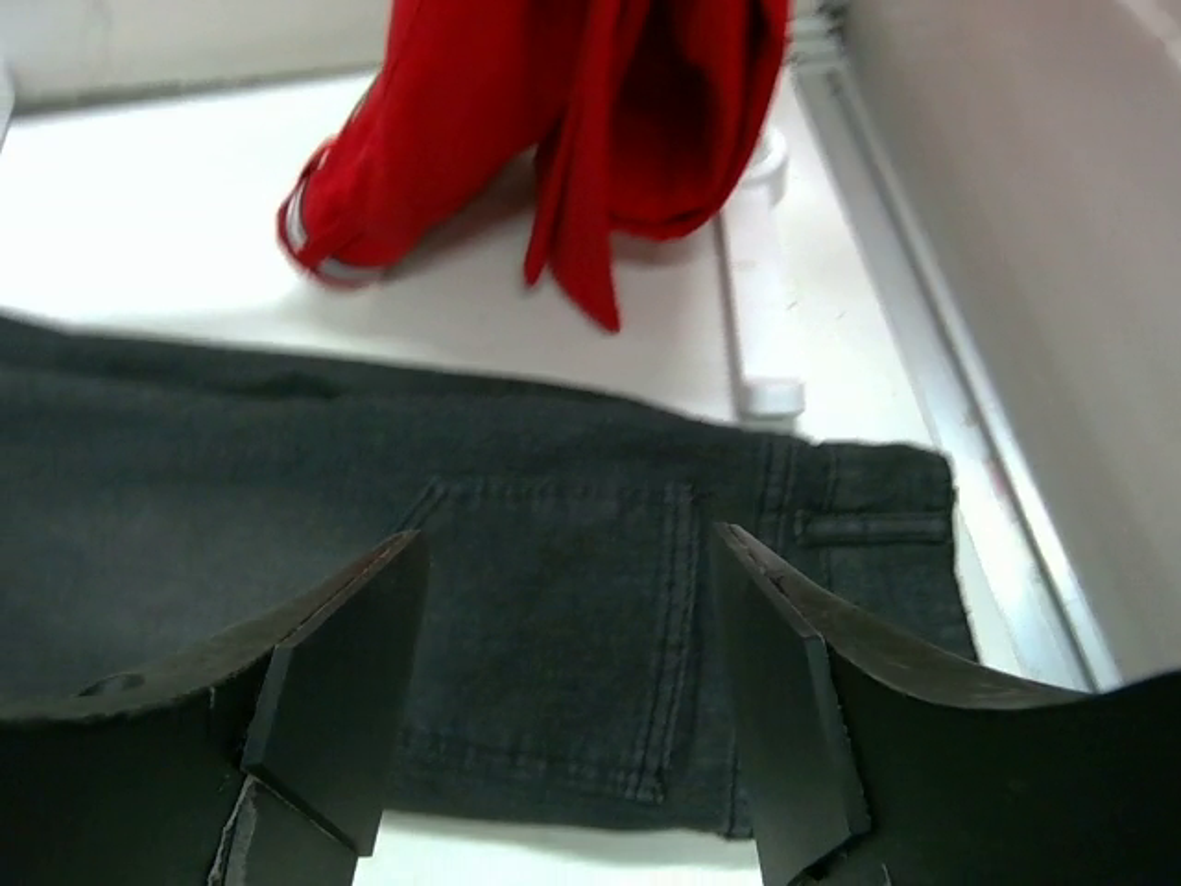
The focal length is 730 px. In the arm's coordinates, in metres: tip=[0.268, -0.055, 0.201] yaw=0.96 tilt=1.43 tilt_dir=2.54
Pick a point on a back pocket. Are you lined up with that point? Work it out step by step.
Back pocket: at (556, 611)
Where the gripper would land, going straight down: (612, 713)
Gap right in the picture ≈ -0.022 m
Gap up in the picture ≈ 0.040 m
Picture right, in the arm's axes = (cos(yaw), sin(yaw)) = (cos(0.96), sin(0.96)) = (0.574, 0.819)
Picture up, in the arm's axes = (-sin(yaw), cos(yaw)) = (-0.819, 0.574)
Move = gap right × picture right + gap up × picture up = -0.022 × (0.574, 0.819) + 0.040 × (-0.819, 0.574) = (-0.045, 0.005) m
Goal = tip + move = (0.268, -0.055) + (-0.045, 0.005) = (0.223, -0.050) m
Length of the move = √((-0.045)² + 0.005²) = 0.045 m
Lined up (within 0.02 m)? 0.045 ≥ 0.02, so no
